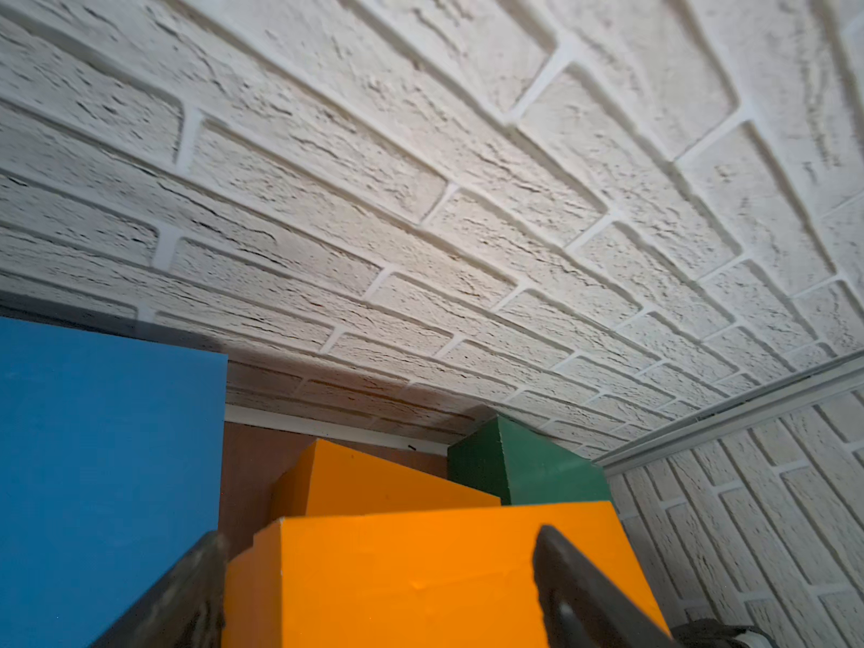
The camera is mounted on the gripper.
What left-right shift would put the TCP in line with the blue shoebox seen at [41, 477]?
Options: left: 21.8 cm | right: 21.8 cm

left: 21.8 cm

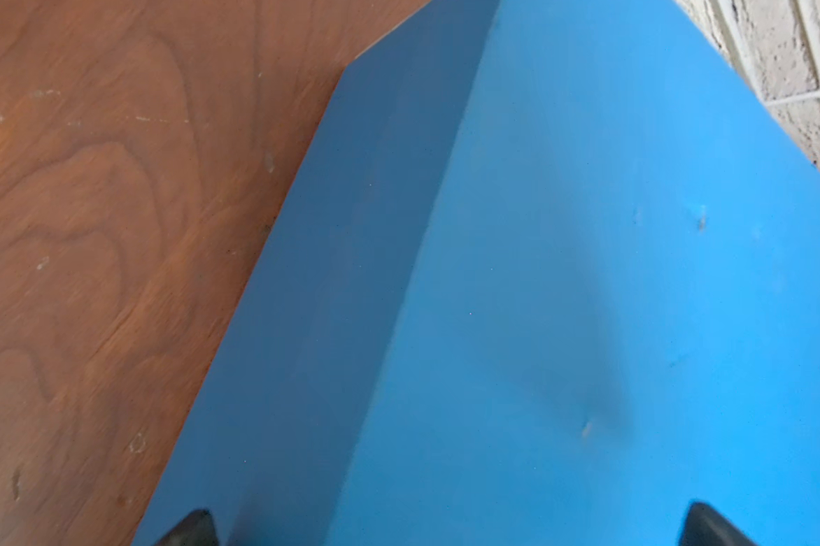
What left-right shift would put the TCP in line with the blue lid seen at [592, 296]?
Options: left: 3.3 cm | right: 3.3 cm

right: 3.3 cm

